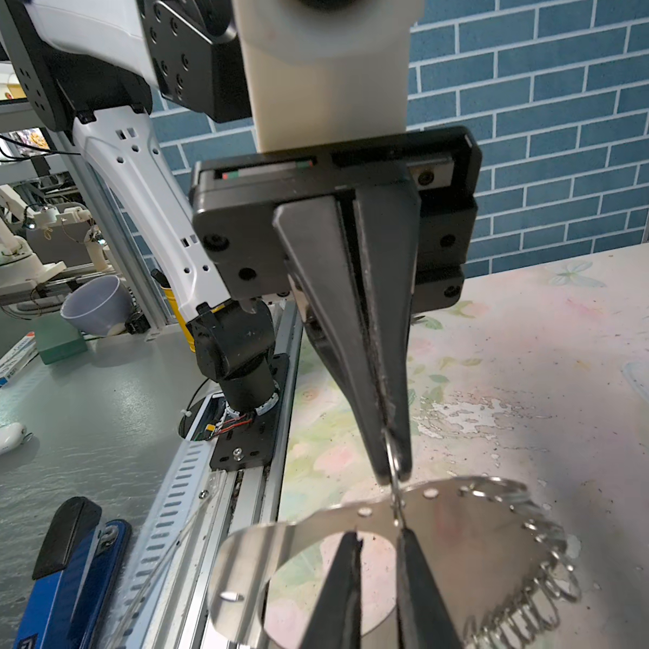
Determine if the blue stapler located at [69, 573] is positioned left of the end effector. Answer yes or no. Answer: Yes.
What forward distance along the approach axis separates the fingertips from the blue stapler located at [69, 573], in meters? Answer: 0.119 meters.
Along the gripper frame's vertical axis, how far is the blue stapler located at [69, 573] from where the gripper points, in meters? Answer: Down 0.202 meters.
